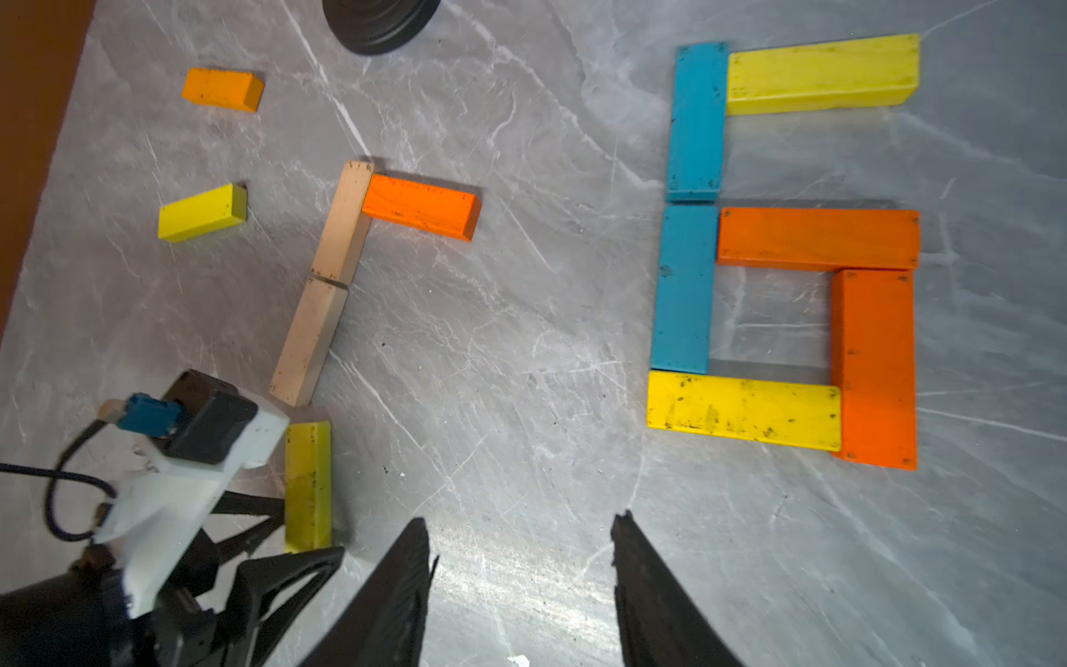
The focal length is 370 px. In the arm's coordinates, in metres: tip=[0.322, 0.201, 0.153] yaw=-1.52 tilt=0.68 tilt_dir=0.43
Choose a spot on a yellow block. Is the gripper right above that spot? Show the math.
Yellow block: pixel (779, 413)
Where the gripper would land: (591, 454)
Offset right in the picture ≈ 0.098 m
Offset up in the picture ≈ 0.026 m
Picture right, in the arm's axes = (cos(yaw), sin(yaw)) = (cos(-1.52), sin(-1.52)) = (0.051, -0.999)
Picture up, in the arm's axes = (-sin(yaw), cos(yaw)) = (0.999, 0.051)
Move = offset right × picture right + offset up × picture up = 0.098 × (0.051, -0.999) + 0.026 × (0.999, 0.051) = (0.031, -0.097) m
Goal = tip + move = (0.322, 0.201) + (0.031, -0.097) = (0.353, 0.104) m
Length of the move = √(0.031² + (-0.097)²) = 0.102 m
Lined up (within 0.02 m)? 0.102 ≥ 0.02, so no
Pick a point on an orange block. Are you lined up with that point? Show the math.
Orange block: pixel (872, 309)
Where the gripper would land: (591, 454)
Offset right in the picture ≈ 0.143 m
Offset up in the picture ≈ 0.074 m
Picture right, in the arm's axes = (cos(yaw), sin(yaw)) = (cos(-1.52), sin(-1.52)) = (0.051, -0.999)
Picture up, in the arm's axes = (-sin(yaw), cos(yaw)) = (0.999, 0.051)
Move = offset right × picture right + offset up × picture up = 0.143 × (0.051, -0.999) + 0.074 × (0.999, 0.051) = (0.081, -0.139) m
Goal = tip + move = (0.322, 0.201) + (0.081, -0.139) = (0.403, 0.062) m
Length of the move = √(0.081² + (-0.139)²) = 0.161 m
Lined up (within 0.02 m)? 0.161 ≥ 0.02, so no
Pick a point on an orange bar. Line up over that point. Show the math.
Orange bar: pixel (802, 239)
Where the gripper would land: (591, 454)
Offset right in the picture ≈ 0.116 m
Offset up in the picture ≈ 0.110 m
Picture right, in the arm's axes = (cos(yaw), sin(yaw)) = (cos(-1.52), sin(-1.52)) = (0.051, -0.999)
Picture up, in the arm's axes = (-sin(yaw), cos(yaw)) = (0.999, 0.051)
Move = offset right × picture right + offset up × picture up = 0.116 × (0.051, -0.999) + 0.110 × (0.999, 0.051) = (0.116, -0.110) m
Goal = tip + move = (0.322, 0.201) + (0.116, -0.110) = (0.438, 0.091) m
Length of the move = √(0.116² + (-0.110)²) = 0.160 m
Lined up before moving (within 0.02 m)? 0.160 ≥ 0.02, so no
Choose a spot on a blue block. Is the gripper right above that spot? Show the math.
Blue block: pixel (698, 117)
Where the gripper would land: (591, 454)
Offset right in the picture ≈ 0.070 m
Offset up in the picture ≈ 0.187 m
Picture right, in the arm's axes = (cos(yaw), sin(yaw)) = (cos(-1.52), sin(-1.52)) = (0.051, -0.999)
Picture up, in the arm's axes = (-sin(yaw), cos(yaw)) = (0.999, 0.051)
Move = offset right × picture right + offset up × picture up = 0.070 × (0.051, -0.999) + 0.187 × (0.999, 0.051) = (0.190, -0.060) m
Goal = tip + move = (0.322, 0.201) + (0.190, -0.060) = (0.512, 0.141) m
Length of the move = √(0.190² + (-0.060)²) = 0.199 m
Lined up (within 0.02 m)? 0.199 ≥ 0.02, so no
